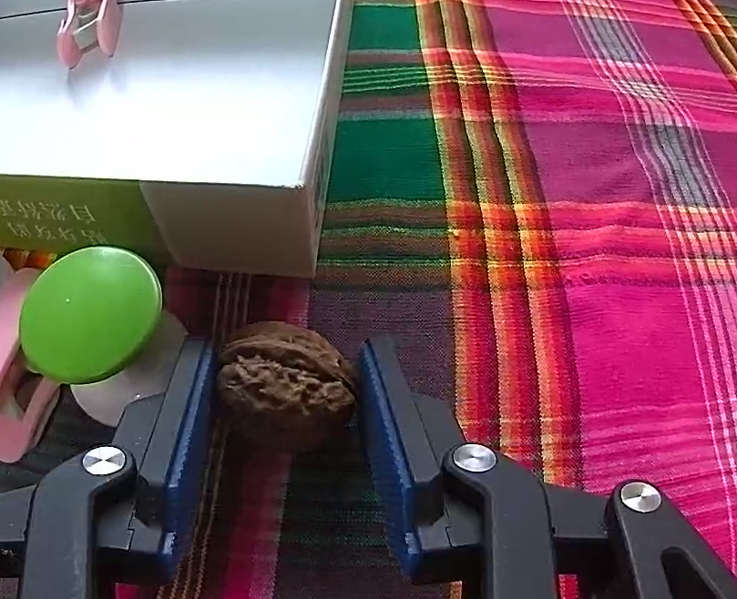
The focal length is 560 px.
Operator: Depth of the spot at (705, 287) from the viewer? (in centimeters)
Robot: 14.3
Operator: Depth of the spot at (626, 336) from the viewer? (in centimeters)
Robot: 13.6
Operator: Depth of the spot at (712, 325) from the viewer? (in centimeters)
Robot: 13.7
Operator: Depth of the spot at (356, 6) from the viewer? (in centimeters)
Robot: 21.3
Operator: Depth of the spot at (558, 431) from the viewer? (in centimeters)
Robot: 12.5
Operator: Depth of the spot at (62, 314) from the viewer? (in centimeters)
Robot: 10.5
